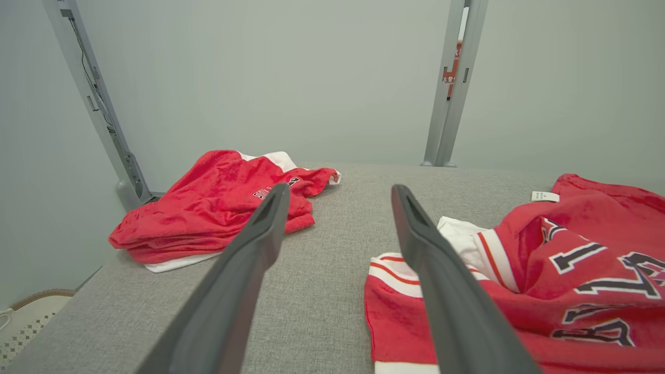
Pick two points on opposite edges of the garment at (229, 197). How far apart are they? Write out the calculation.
True span ≈ 26.0 cm
Endpoints: (110, 236), (326, 167)
Span in the image = √((326 - 110)² + (236 - 167)²) = 227 px
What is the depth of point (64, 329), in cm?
20.7
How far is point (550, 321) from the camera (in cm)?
15.8
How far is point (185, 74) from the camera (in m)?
0.69
